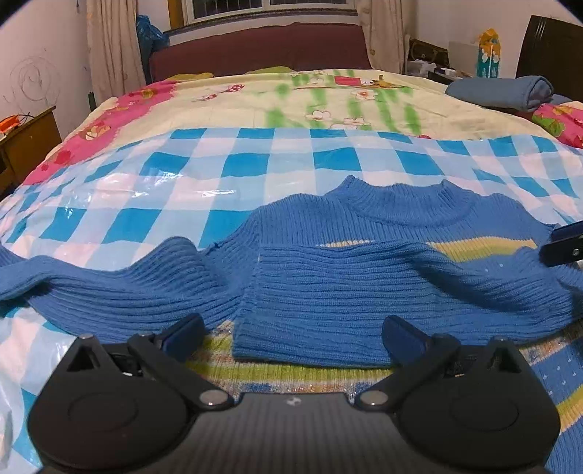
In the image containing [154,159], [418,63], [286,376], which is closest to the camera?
[286,376]

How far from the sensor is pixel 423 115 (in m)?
0.418

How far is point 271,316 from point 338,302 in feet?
0.139

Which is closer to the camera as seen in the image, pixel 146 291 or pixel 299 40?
pixel 146 291

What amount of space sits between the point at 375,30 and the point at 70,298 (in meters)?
1.989

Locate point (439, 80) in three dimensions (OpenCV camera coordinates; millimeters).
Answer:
(852, -928, 1231)

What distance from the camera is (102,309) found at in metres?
0.148

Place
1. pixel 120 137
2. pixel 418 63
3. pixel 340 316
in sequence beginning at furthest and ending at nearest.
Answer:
1. pixel 418 63
2. pixel 120 137
3. pixel 340 316

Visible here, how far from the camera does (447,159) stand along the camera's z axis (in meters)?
0.323

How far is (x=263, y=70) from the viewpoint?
4.999 feet

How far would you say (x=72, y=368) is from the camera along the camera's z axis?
0.060 meters

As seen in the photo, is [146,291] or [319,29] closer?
[146,291]

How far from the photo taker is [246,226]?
9.25 inches

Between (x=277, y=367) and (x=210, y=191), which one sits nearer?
(x=277, y=367)

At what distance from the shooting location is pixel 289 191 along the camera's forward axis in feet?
0.900

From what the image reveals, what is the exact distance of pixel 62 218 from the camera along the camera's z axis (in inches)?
9.78

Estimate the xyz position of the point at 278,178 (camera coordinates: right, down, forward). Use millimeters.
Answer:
(-14, -63, 293)

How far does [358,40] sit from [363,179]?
1757mm

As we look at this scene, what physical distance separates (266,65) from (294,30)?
322mm

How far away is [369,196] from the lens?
0.245m

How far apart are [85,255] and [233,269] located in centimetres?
15.9

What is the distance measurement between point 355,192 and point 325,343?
15.5 cm

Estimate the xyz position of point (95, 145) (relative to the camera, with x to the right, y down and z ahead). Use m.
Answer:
(-0.484, -0.236, 0.522)
